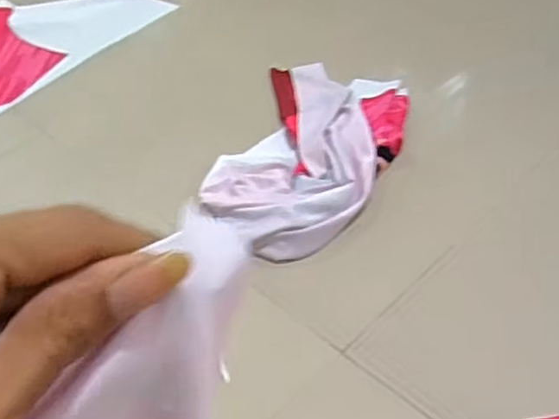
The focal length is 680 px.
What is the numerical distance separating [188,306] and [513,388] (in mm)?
529

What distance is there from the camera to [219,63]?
4.015ft

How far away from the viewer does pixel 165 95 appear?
1.15 m

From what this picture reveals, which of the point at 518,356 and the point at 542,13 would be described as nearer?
the point at 518,356

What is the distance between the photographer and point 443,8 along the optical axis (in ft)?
4.51

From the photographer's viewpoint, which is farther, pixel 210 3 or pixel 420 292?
pixel 210 3

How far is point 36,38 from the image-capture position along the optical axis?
121.6cm

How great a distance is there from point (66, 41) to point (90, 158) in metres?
0.30

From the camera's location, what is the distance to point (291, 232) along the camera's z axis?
76.6 centimetres

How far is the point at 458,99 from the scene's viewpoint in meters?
1.35

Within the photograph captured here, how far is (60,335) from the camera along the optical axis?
16.8 centimetres

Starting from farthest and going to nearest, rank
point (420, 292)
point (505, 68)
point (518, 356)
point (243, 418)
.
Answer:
point (505, 68) > point (420, 292) > point (518, 356) > point (243, 418)

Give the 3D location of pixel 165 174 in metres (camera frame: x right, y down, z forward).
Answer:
(-0.169, -0.051, 1.009)

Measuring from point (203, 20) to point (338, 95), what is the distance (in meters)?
0.48

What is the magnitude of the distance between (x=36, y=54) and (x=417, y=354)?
2.818ft

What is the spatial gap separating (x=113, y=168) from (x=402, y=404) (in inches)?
22.86

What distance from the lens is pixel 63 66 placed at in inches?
45.75

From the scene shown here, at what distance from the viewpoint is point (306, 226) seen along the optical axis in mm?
773

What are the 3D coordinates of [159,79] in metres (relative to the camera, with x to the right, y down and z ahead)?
(-0.207, -0.224, 1.175)

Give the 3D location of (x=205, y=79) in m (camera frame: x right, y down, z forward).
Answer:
(-0.129, -0.227, 1.186)

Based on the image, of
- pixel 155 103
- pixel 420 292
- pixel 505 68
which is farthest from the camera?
pixel 505 68

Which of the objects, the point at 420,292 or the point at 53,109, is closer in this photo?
the point at 420,292

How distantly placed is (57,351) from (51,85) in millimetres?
1035
